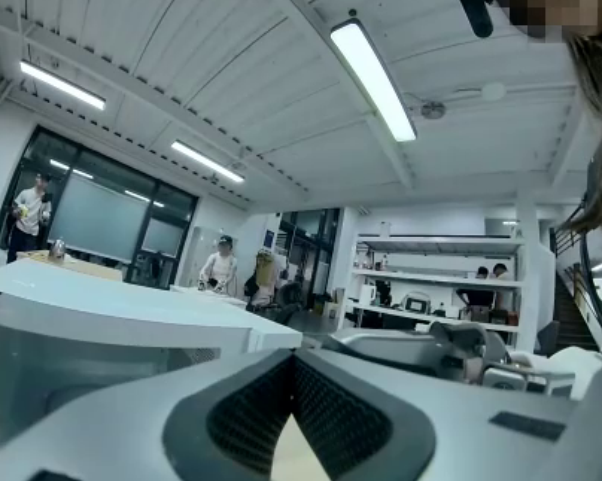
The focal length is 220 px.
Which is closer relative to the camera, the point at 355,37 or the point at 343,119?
the point at 355,37

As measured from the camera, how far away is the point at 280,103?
7.593 ft

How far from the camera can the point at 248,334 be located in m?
0.325

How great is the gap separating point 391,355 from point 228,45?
245.6 cm

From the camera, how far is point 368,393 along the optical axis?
0.214ft

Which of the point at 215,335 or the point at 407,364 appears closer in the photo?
the point at 407,364

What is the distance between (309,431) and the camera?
0.085m

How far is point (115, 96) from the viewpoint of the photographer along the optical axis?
2173 millimetres

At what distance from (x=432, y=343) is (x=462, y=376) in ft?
0.133

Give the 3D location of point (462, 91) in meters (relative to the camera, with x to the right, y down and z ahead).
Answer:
(1.488, -1.366, 1.597)

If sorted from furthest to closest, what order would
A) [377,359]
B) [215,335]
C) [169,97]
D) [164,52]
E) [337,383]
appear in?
[169,97] → [164,52] → [215,335] → [377,359] → [337,383]

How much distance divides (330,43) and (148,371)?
2100 millimetres

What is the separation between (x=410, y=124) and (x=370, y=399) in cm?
232.0

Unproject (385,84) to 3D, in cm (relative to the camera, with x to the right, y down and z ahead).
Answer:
(65.2, -120.2, 147.8)

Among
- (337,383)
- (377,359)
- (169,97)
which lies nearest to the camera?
(337,383)

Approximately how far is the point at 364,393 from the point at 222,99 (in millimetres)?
3002

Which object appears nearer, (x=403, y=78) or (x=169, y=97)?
(x=403, y=78)

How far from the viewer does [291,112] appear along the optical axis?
2432 millimetres

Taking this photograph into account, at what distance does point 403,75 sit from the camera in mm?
1651

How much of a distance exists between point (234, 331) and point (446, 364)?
0.271m

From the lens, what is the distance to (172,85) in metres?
2.121

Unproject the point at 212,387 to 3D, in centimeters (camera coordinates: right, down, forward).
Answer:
(-3.0, 5.1, 6.6)

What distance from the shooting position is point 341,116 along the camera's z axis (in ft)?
7.752
